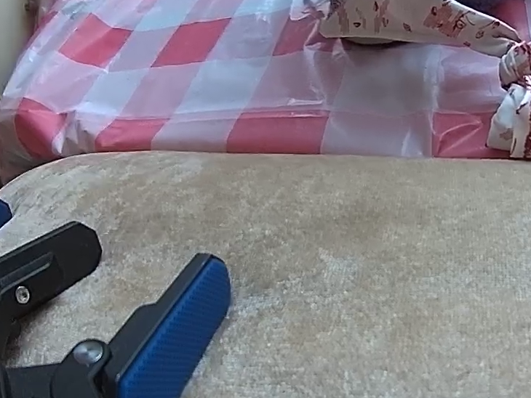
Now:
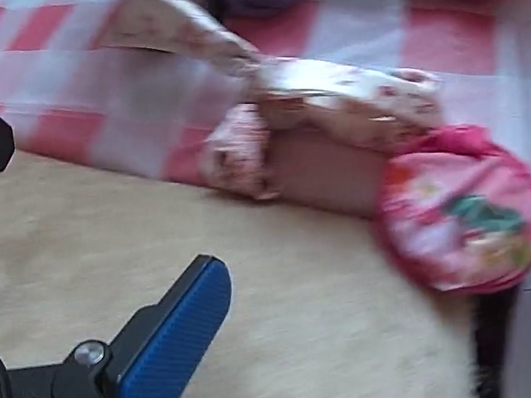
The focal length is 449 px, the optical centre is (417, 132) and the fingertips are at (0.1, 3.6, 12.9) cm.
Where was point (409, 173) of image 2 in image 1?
out of view
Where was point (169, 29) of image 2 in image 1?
[410, 15]
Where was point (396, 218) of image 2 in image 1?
out of view
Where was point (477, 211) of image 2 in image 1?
out of view
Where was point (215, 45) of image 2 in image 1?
[477, 25]
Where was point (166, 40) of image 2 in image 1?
[403, 28]
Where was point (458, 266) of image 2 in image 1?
out of view
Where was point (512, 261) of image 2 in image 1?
out of view
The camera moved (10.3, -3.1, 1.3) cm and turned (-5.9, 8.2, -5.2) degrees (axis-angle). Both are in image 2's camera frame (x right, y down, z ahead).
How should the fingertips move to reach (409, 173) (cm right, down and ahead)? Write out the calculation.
In image 1: out of view, so can't triangulate
Depth ≈ 18.3 cm
Right of the camera = (x - centre x) · depth / focal length = (409 - 417) · 18.3 / 449 = -0.3 cm
Down from the camera = (y - centre y) · depth / focal length = (173 - 132) · 18.3 / 449 = 1.7 cm
From the fingertips = (right, down, depth) - fingertips = (-0.3, 1.7, 18.3) - (0.1, 3.6, 12.9) = (-0.4, -1.9, 5.4) cm
Would closing now pinch that exact spot? no
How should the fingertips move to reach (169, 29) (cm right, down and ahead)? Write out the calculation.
In image 1: (410, 15)
Lens distortion: too large to triangulate
Depth ≈ 20.6 cm
Right of the camera ≈ -13.1 cm
Down from the camera ≈ -5.4 cm
From the fingertips = (right, down, depth) - fingertips = (-13.1, -5.4, 20.6) - (0.1, 3.6, 12.9) = (-13.2, -9.0, 7.7) cm
Would closing now pinch that exact spot? no
